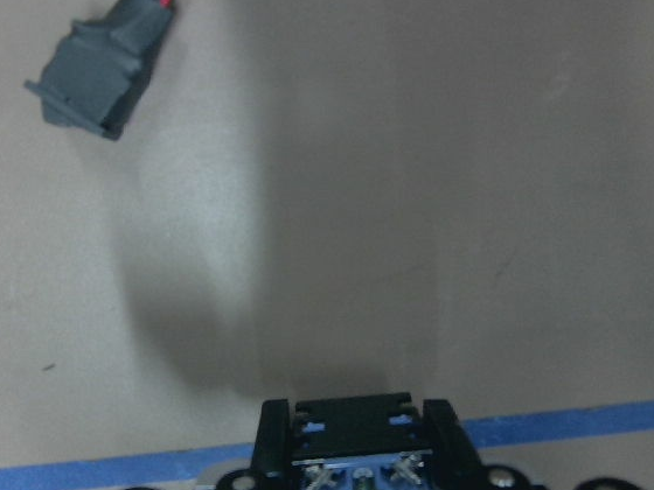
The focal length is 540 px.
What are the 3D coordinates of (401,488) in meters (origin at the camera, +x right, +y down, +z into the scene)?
(0.017, 0.057, 0.127)

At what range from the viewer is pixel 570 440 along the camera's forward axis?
0.168 m

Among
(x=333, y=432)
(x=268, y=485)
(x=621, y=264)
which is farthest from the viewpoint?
(x=621, y=264)

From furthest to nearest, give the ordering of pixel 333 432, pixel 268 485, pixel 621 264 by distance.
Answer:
pixel 621 264
pixel 333 432
pixel 268 485

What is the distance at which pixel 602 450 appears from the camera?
17.0 centimetres

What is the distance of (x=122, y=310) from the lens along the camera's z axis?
15.4 centimetres

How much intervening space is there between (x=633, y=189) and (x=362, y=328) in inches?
3.35

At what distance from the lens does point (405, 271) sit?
155 millimetres

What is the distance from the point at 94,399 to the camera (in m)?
0.159

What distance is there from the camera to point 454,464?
0.401 feet

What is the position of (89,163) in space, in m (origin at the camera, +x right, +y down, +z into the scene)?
(-0.064, -0.022, 0.145)

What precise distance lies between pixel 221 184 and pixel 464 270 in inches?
2.86

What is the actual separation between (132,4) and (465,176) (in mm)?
96

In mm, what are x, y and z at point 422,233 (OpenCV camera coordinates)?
(27, -3, 153)

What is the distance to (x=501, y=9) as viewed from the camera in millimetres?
141

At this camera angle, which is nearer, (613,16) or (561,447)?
(613,16)

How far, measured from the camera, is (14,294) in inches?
5.97

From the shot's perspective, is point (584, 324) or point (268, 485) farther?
point (584, 324)

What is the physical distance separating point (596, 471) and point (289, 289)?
0.368ft

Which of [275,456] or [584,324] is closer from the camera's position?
[275,456]

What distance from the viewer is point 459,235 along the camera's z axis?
0.154 meters

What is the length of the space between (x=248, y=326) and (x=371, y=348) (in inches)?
1.45

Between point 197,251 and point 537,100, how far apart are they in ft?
0.333
